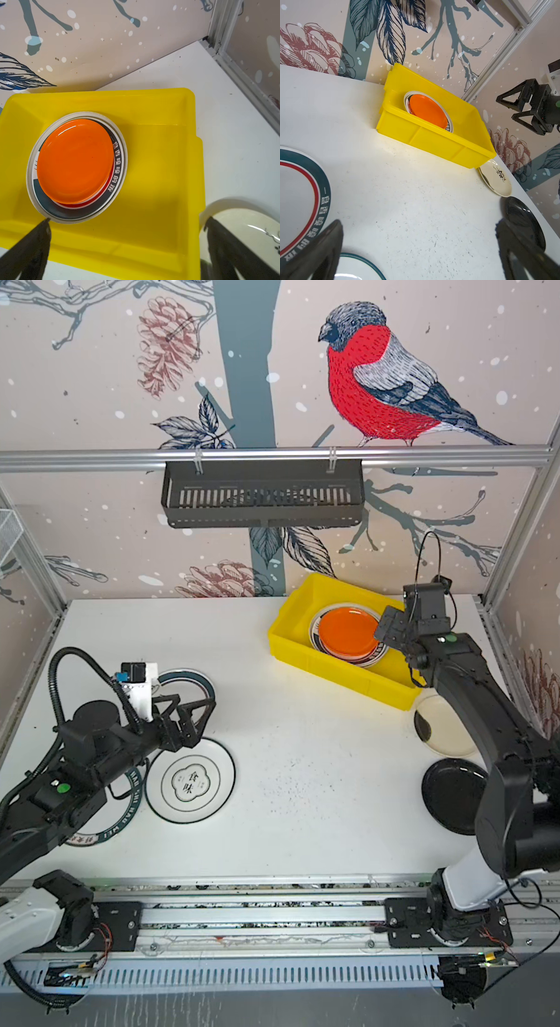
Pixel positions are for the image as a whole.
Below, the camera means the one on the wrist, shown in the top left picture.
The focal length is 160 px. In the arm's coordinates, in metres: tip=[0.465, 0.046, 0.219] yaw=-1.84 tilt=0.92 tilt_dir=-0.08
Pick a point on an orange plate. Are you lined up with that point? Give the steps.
Orange plate: at (76, 160)
Spot straight below the gripper: (156, 218)
Gap right in the picture ~ -0.146 m
Gap up in the picture ~ 0.100 m
Picture right, in the arm's axes = (cos(yaw), sin(yaw)) = (cos(-1.84), sin(-1.84)) = (-0.266, -0.964)
Picture up, in the arm's axes = (-sin(yaw), cos(yaw)) = (0.964, -0.266)
Move = gap right * picture right + gap up * picture up = -0.146 * (-0.266, -0.964) + 0.100 * (0.964, -0.266) = (0.135, 0.114) m
Goal = tip + move = (0.465, 0.046) + (0.135, 0.114) = (0.600, 0.160) m
Distance to move = sqrt(0.135**2 + 0.114**2) = 0.177 m
Lined up (within 0.02 m)? 0.177 >= 0.02, so no
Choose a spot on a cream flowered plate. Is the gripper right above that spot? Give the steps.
Cream flowered plate: at (265, 242)
Spot straight below the gripper: (156, 218)
Gap right in the picture ~ 0.156 m
Gap up in the picture ~ -0.031 m
Picture right, in the arm's axes = (cos(yaw), sin(yaw)) = (cos(-1.84), sin(-1.84)) = (-0.266, -0.964)
Picture up, in the arm's axes = (-sin(yaw), cos(yaw)) = (0.964, -0.266)
Move = gap right * picture right + gap up * picture up = 0.156 * (-0.266, -0.964) + (-0.031) * (0.964, -0.266) = (-0.071, -0.142) m
Goal = tip + move = (0.465, 0.046) + (-0.071, -0.142) = (0.394, -0.096) m
Distance to move = sqrt((-0.071)**2 + (-0.142)**2) = 0.159 m
Lined up (within 0.02 m)? 0.159 >= 0.02, so no
